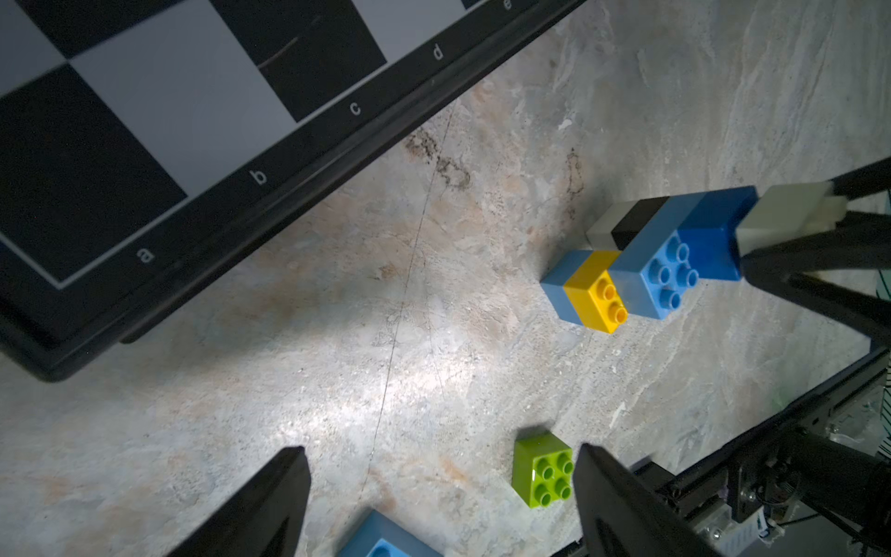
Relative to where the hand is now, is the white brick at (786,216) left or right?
Right, no doubt.
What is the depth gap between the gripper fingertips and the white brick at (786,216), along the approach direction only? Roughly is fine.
The white brick at (786,216): 76 millimetres.
